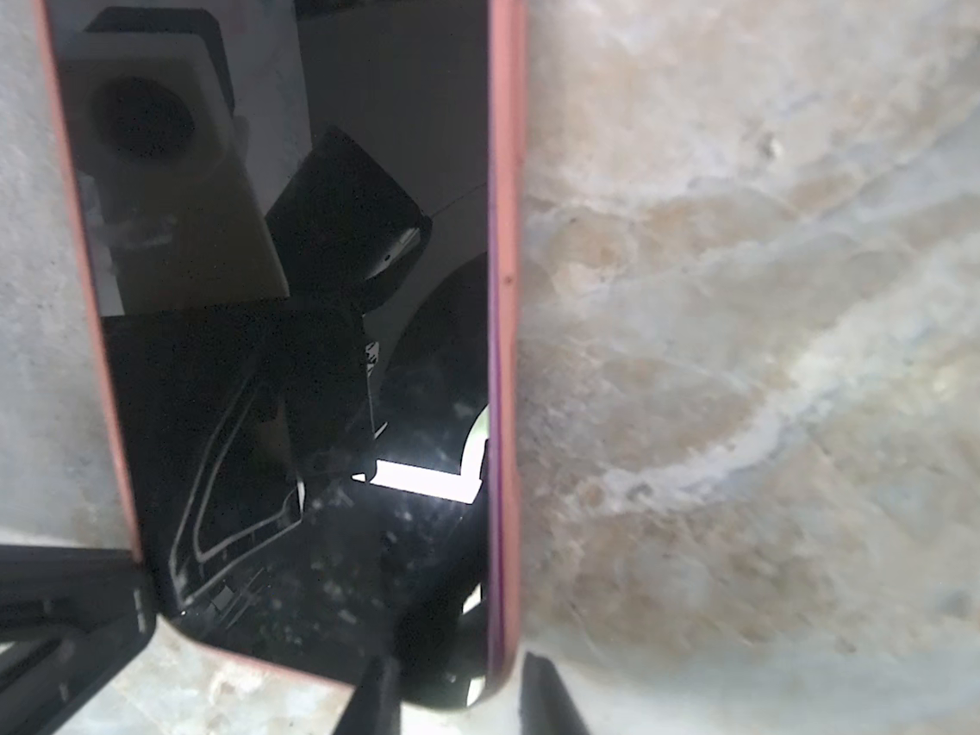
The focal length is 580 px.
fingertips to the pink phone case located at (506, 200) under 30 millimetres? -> no
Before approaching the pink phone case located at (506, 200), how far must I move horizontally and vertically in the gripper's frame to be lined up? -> 8 millimetres right, then 69 millimetres up
